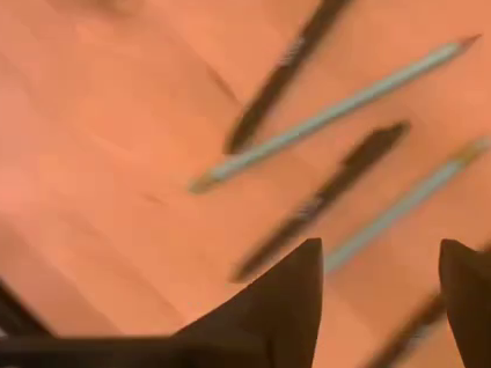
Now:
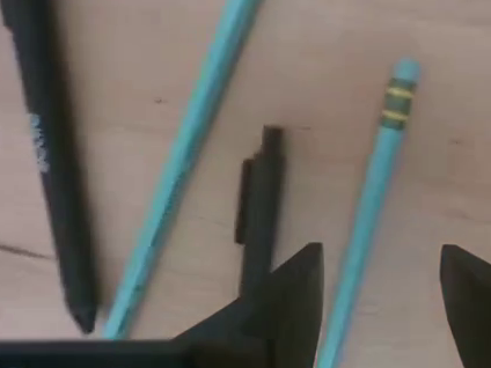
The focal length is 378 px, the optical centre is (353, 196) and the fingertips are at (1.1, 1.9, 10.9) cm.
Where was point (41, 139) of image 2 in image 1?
[295, 50]
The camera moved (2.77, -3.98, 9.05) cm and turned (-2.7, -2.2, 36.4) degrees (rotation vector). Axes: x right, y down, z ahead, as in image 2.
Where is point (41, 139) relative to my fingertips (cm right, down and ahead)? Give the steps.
Same point in image 1: (295, 50)
Lens distortion: small
Corrected for the turn = (295, 50) rotated by (2.7, 2.2, -36.4) degrees = (227, 91)
Parallax in x = 227 - 41 = 186 px
Pixels from centre = 227 - 353 = -126 px
Depth = (focal length * move right - pixels from centre * move ahead) / parallax = (378 * 2.77 - (-126) * 9.05) / 186 = (1047.06 - (-1140.3)) / 186 = 2187.36 / 186 = 11.8 cm
Right of the camera ≈ -9.9 cm
Down from the camera ≈ -1.8 cm
Offset = (right, down, depth) - fingertips = (-9.9, -1.8, 11.8) - (1.1, 1.9, 10.9) = (-11.0, -3.7, 0.9) cm
Would the fingertips close on that exact spot? no
